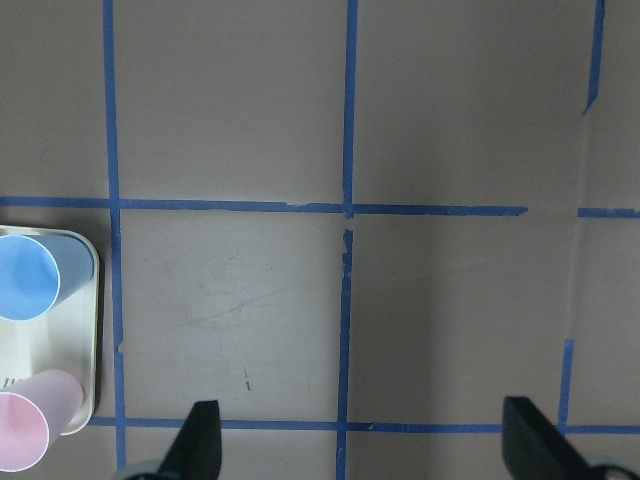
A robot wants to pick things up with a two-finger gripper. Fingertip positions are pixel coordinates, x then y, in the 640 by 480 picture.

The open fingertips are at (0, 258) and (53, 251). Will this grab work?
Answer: No

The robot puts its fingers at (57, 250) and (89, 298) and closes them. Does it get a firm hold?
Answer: No

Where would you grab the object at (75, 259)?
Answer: [[44, 276], [101, 273]]

